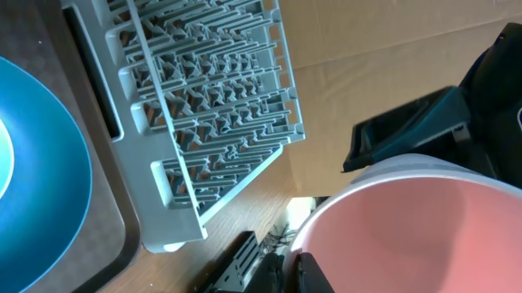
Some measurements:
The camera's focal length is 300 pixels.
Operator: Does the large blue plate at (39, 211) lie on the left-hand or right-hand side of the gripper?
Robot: left
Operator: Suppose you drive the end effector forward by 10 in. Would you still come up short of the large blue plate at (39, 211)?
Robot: No.
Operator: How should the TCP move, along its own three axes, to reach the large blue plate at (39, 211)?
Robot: Left by 9.2 in, then down by 3.6 in, then forward by 6.3 in.
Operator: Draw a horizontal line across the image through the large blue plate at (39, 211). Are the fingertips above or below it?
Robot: Below.
